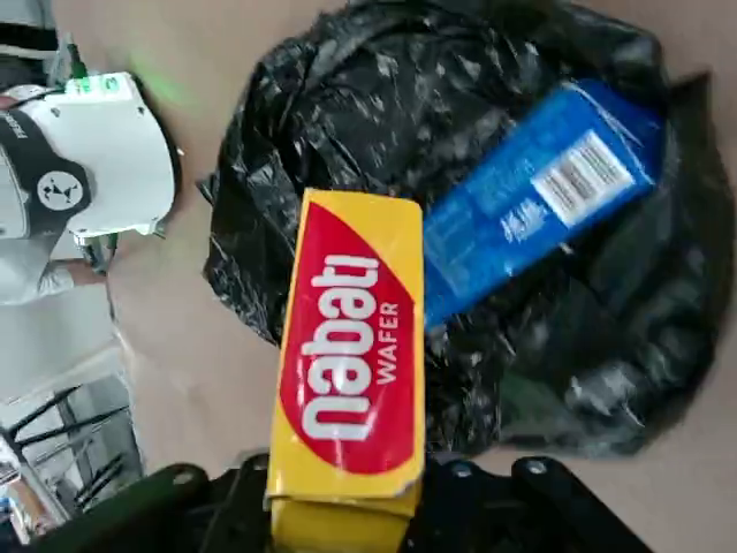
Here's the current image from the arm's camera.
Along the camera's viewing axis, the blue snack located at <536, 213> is 21.1 cm out.
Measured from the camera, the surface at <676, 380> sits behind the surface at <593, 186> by 2.9 cm.
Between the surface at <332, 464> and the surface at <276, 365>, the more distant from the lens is the surface at <276, 365>.
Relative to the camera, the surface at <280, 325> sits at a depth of 37.9 cm.
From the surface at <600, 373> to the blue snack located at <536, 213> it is 7.7 cm.
